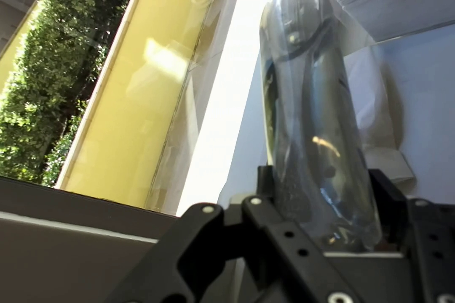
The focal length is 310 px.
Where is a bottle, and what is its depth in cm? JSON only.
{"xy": [324, 198], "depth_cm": 14.7}
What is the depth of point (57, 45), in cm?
376.6
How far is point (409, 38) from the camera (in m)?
0.47
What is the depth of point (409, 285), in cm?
8.4
